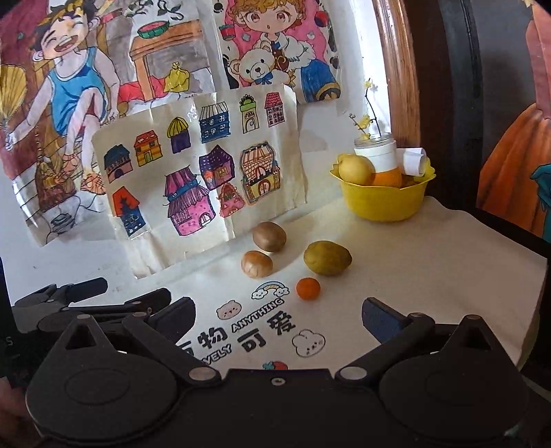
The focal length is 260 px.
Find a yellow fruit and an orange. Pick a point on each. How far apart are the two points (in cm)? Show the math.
Yellow fruit: at (355, 169), depth ≈ 42.2 cm
Orange: at (387, 179), depth ≈ 43.8 cm
Difference in the image plane ≈ 7.0 cm
Depth difference = 43.8 − 42.2 = 1.6 cm
Total distance = √(difference in the image plane² + depth difference²) = √(7.0² + 1.6²) = 7.2 cm
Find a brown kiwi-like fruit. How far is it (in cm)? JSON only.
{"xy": [269, 236], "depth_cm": 45.8}
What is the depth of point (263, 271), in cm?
40.3
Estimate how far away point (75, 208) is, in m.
0.311
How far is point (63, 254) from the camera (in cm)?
31.9
